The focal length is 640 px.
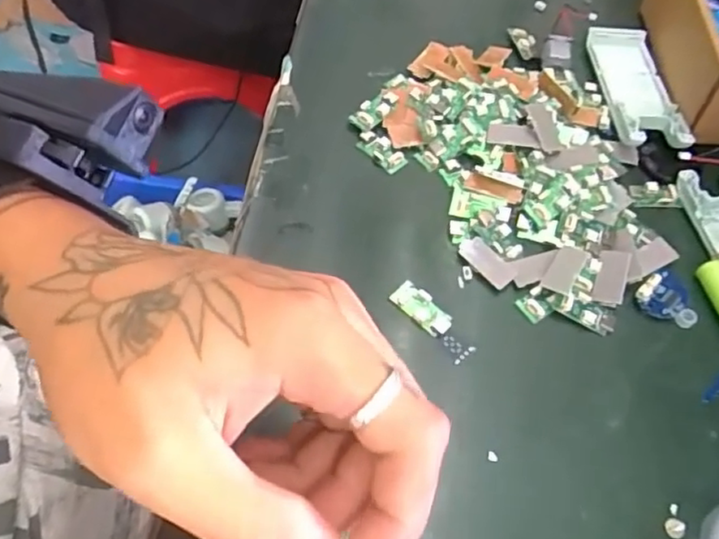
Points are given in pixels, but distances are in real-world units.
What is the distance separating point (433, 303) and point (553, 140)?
4.94 inches

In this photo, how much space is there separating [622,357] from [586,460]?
2.25 inches

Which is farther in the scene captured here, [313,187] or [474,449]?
[313,187]

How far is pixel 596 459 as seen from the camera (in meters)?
0.287

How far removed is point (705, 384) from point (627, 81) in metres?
0.202

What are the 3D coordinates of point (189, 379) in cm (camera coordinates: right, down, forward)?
(-4.5, 2.9, 17.1)

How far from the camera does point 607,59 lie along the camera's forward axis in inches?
16.50

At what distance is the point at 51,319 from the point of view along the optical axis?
18.8cm

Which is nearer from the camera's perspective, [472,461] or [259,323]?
[259,323]

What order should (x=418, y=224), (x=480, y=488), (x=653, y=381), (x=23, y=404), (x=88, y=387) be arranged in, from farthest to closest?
(x=23, y=404)
(x=418, y=224)
(x=653, y=381)
(x=480, y=488)
(x=88, y=387)

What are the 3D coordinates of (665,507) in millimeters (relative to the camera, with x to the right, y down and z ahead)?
(132, 103, 278)

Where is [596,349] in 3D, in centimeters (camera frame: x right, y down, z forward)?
(11.6, 3.9, 31.5)

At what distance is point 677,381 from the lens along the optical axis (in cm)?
30.7

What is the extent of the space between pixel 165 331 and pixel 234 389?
0.080 ft

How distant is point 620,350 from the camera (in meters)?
0.315

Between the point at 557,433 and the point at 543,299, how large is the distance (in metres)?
0.068

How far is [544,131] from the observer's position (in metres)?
0.366

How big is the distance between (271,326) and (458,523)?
0.147 m

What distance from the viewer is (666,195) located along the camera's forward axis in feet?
1.201

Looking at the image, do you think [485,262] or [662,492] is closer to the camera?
[662,492]

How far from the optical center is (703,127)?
367mm

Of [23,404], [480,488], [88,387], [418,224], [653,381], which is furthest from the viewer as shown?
[23,404]

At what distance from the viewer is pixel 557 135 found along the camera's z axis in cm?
36.7
